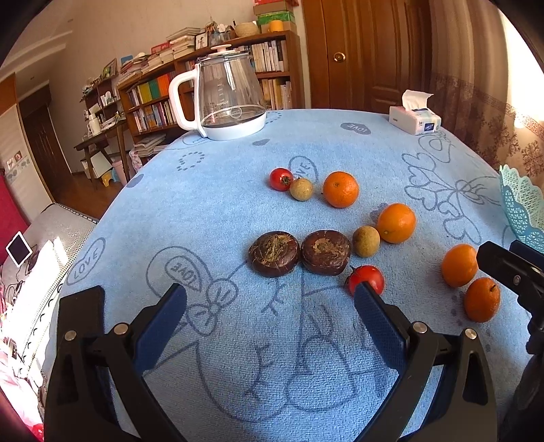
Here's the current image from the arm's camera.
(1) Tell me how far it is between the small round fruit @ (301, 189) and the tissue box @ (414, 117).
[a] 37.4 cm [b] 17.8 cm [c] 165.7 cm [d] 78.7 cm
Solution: [a]
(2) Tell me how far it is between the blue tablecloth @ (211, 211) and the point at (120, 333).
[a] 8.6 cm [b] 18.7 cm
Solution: [b]
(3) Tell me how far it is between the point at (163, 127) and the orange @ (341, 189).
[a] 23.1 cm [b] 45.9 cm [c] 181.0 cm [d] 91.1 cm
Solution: [c]
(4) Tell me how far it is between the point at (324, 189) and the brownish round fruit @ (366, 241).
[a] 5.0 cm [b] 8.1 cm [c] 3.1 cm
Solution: [b]
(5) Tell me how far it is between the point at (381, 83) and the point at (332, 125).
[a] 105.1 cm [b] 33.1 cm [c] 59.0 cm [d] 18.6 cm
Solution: [a]
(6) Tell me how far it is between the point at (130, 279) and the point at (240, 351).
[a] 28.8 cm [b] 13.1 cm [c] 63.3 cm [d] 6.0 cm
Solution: [b]
